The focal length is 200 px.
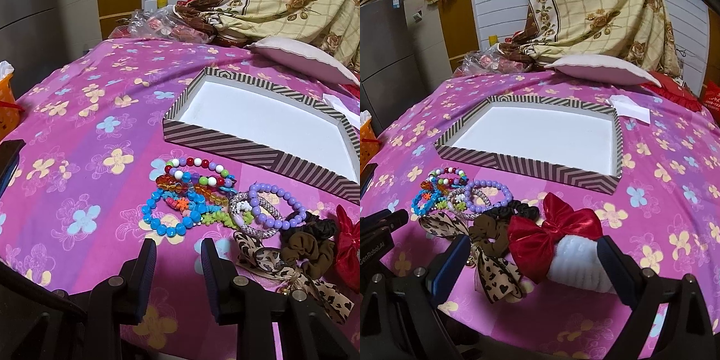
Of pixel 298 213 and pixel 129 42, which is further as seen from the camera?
pixel 129 42

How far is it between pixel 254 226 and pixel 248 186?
5.2 cm

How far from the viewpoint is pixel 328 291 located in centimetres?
11.6

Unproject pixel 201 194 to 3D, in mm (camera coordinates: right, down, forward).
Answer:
(22, 15, 200)

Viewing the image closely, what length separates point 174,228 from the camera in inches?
7.18

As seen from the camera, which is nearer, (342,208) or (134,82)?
(342,208)

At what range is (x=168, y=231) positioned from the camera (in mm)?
180

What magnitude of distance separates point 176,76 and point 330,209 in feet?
1.280

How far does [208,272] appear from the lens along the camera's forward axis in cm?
9.5

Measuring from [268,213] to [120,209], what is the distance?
162mm

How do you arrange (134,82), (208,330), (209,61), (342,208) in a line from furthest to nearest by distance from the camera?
1. (209,61)
2. (134,82)
3. (342,208)
4. (208,330)

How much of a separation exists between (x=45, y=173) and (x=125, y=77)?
1.028ft

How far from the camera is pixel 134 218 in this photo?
0.195m

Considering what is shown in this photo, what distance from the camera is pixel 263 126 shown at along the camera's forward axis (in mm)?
296

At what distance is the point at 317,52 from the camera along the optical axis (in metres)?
0.424

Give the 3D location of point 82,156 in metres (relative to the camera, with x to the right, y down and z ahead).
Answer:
(-0.136, -0.035, 0.250)

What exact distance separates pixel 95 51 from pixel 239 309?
822mm

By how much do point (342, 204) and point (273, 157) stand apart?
0.135 m

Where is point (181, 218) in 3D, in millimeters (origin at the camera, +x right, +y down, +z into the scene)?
(1, 39, 195)

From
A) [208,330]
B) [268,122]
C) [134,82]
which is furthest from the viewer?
[134,82]

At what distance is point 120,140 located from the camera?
270 millimetres

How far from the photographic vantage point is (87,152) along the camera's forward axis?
255 millimetres

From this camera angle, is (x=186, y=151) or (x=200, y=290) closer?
(x=200, y=290)
